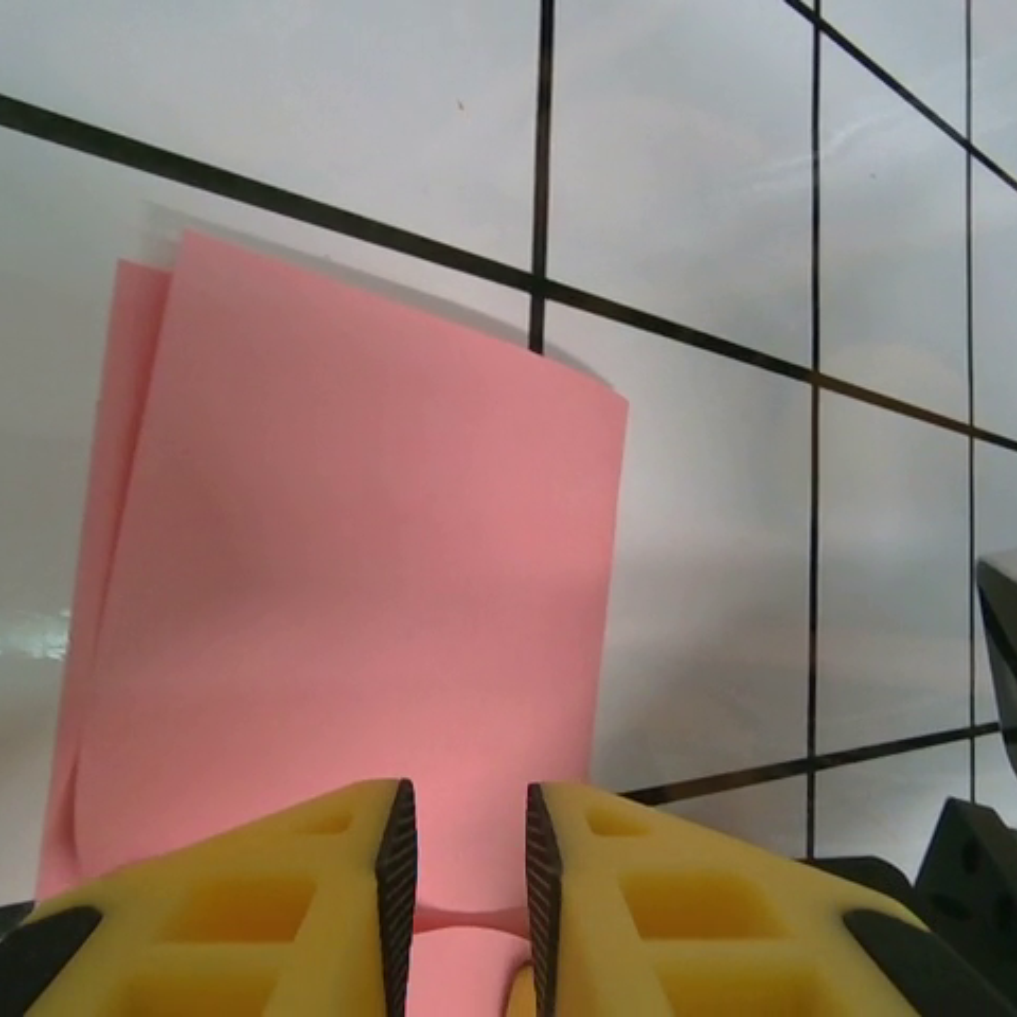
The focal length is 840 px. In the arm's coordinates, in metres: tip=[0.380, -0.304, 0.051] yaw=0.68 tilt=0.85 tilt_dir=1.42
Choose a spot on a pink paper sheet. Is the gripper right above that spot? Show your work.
Pink paper sheet: pixel (348, 528)
Spot straight below the gripper: (295, 757)
Gap right in the picture: about 0.008 m
Gap up in the picture: about 0.035 m
Picture right, in the arm's axes = (cos(yaw), sin(yaw)) = (cos(0.68), sin(0.68)) = (0.778, 0.629)
Picture up, in the arm's axes = (-sin(yaw), cos(yaw)) = (-0.629, 0.778)
Move = gap right * picture right + gap up * picture up = 0.008 * (0.778, 0.629) + 0.035 * (-0.629, 0.778) = (-0.016, 0.032) m
Target = tip + move = (0.380, -0.304) + (-0.016, 0.032) = (0.364, -0.272) m
Length of the move = sqrt((-0.016)^2 + 0.032^2) = 0.036 m
Lined up (within 0.02 m)? 0.036 >= 0.02, so no
